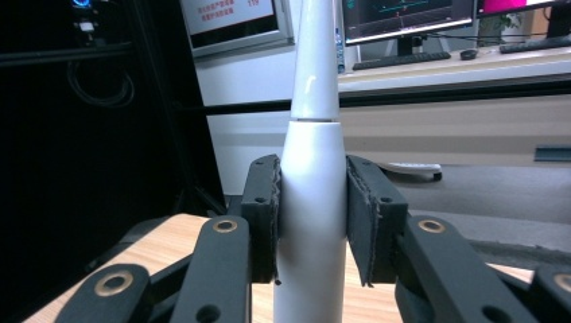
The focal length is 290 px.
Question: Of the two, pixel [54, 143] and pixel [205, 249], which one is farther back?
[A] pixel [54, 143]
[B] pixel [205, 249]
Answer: [A] pixel [54, 143]

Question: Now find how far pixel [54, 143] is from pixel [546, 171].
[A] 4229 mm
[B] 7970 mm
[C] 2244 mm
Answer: [C] 2244 mm

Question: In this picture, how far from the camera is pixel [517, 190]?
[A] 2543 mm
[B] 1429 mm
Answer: [B] 1429 mm

